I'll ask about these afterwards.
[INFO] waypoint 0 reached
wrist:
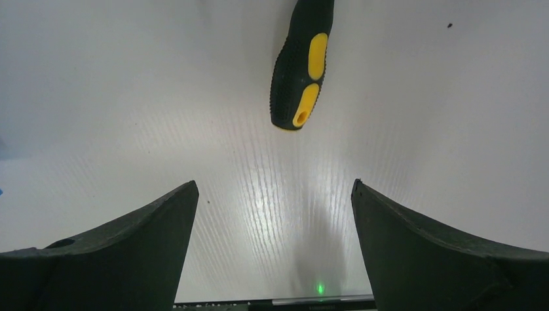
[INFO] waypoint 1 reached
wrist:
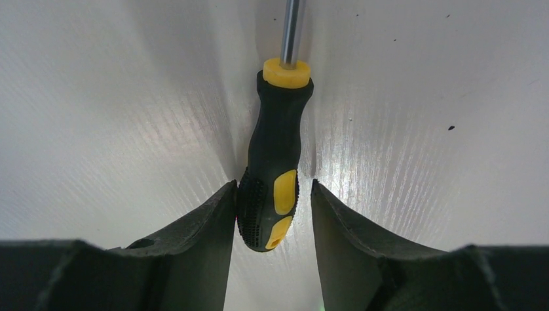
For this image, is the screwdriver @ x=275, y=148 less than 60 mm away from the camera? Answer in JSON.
{"result": false}
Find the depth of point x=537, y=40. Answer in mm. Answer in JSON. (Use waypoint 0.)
{"result_mm": 167}
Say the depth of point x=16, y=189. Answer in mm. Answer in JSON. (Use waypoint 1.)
{"result_mm": 155}
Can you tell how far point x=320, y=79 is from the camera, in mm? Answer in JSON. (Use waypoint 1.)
{"result_mm": 112}
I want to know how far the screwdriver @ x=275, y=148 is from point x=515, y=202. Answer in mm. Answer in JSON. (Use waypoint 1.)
{"result_mm": 163}
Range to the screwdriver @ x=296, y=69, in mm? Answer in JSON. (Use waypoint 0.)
{"result_mm": 152}
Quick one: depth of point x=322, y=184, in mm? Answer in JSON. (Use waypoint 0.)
{"result_mm": 242}
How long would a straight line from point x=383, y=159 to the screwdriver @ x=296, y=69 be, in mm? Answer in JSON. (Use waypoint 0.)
{"result_mm": 115}
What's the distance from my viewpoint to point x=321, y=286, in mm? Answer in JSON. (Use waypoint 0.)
{"result_mm": 349}
